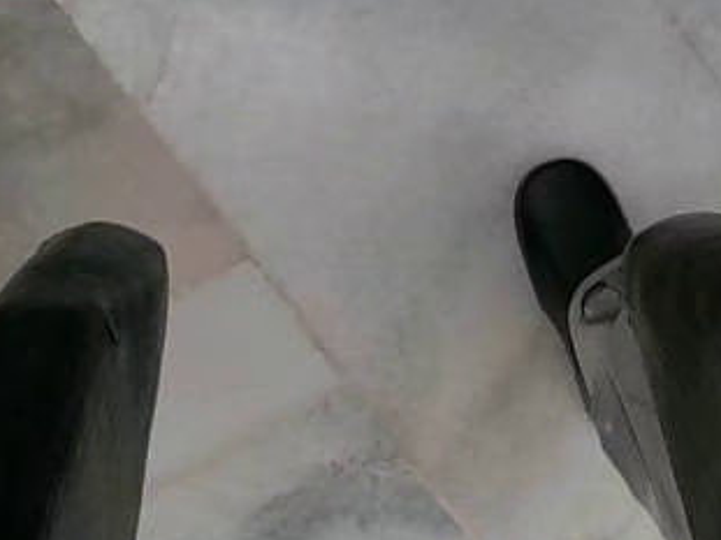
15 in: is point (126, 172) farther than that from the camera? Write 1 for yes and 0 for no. 1
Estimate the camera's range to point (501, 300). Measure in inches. The camera is 25.3 in from point (501, 300).
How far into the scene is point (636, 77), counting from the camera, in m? That's 0.615 m.
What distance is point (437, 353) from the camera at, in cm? I'd say 65.3 cm.
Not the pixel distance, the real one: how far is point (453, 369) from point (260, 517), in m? Close to 0.175 m.
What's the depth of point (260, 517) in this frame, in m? I'd say 0.686 m.
